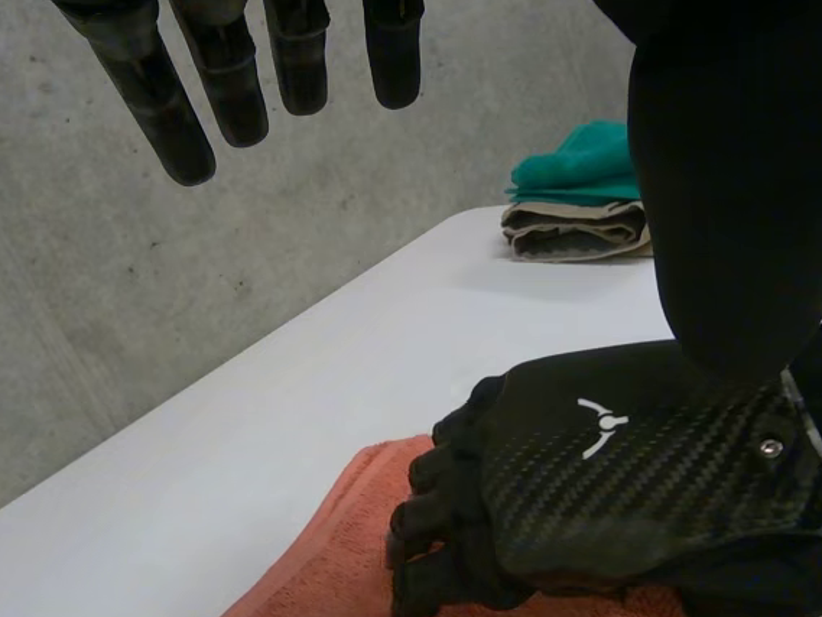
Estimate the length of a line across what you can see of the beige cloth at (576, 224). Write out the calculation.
Real size ≈ 5.9 cm
Edges: (576, 205), (576, 260)
Apparent size = 260 - 205 = 55 px
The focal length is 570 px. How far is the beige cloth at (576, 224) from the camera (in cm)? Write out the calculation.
Depth = focal length × real size / apparent size = 570 × 5.9 / 55 = 61.1 cm
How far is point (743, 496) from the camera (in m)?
0.15
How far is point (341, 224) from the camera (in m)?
0.83
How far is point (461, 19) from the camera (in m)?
1.00
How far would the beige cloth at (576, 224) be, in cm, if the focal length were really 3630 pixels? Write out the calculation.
Depth = focal length × real size / apparent size = 3630 × 5.9 / 55 = 389.4 cm
